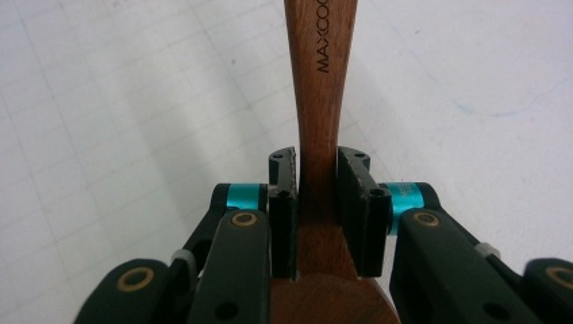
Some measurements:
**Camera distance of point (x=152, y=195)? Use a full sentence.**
Seen from the camera, point (x=152, y=195) lies at a depth of 0.153 m.

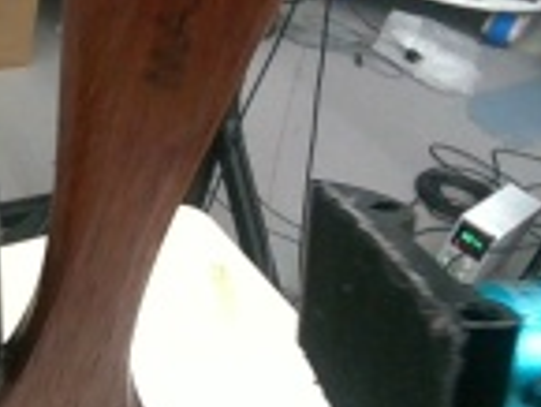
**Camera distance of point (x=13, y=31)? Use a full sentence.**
Seen from the camera, point (x=13, y=31) lies at a depth of 1.856 m.

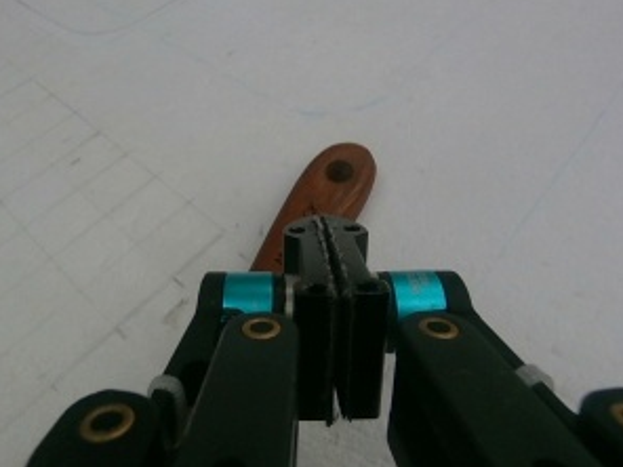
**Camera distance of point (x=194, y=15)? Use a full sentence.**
Seen from the camera, point (x=194, y=15) lies at a depth of 0.232 m.

